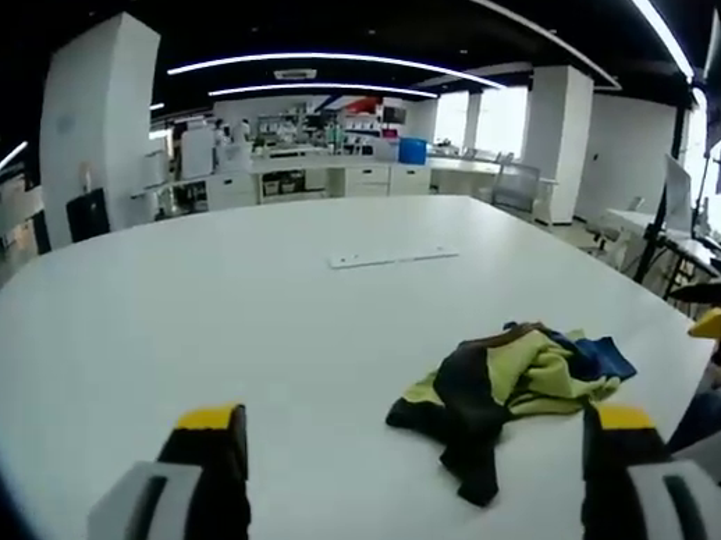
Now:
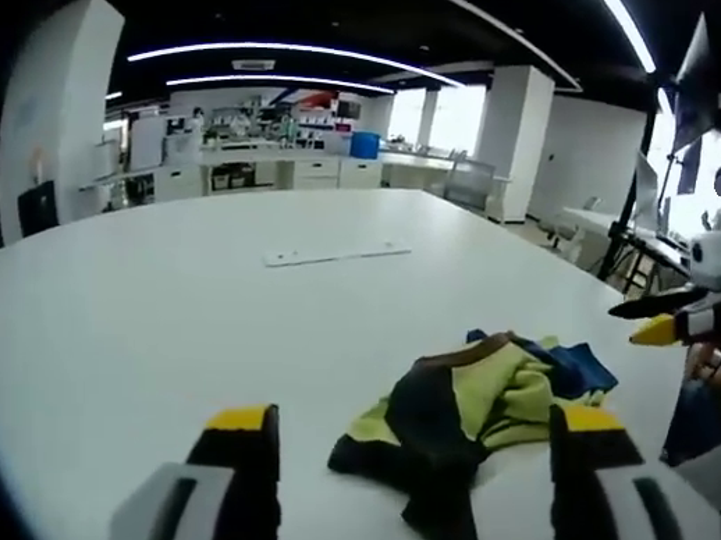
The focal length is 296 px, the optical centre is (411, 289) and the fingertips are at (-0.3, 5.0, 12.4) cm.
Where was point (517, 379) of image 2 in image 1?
[539, 359]
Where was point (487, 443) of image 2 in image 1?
[513, 410]
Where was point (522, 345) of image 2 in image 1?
[548, 334]
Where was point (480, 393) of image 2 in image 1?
[508, 369]
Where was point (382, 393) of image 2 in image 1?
[430, 369]
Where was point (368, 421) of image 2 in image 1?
[419, 388]
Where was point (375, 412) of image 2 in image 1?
[425, 382]
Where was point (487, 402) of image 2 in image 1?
[514, 377]
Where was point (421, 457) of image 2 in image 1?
[458, 415]
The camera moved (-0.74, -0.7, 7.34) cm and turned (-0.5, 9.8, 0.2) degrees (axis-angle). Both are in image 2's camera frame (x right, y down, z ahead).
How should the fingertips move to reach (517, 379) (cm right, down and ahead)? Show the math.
In image 1: (539, 359)
Lens distortion: too large to triangulate
Estimated depth ≈ 25.4 cm
Right of the camera ≈ 9.9 cm
Down from the camera ≈ 8.4 cm
From the fingertips = (right, down, depth) - fingertips = (9.9, 8.4, 25.4) - (-0.3, 5.0, 12.4) = (10.2, 3.4, 13.0) cm
Between the fingers? no
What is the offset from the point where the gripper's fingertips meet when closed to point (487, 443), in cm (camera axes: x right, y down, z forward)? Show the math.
In image 1: (513, 410)
Lens distortion: too large to triangulate
Estimated depth ≈ 23.2 cm
Right of the camera ≈ 6.8 cm
Down from the camera ≈ 13.7 cm
From the fingertips = (right, down, depth) - fingertips = (6.8, 13.7, 23.2) - (-0.3, 5.0, 12.4) = (7.1, 8.7, 10.8) cm
Between the fingers? no
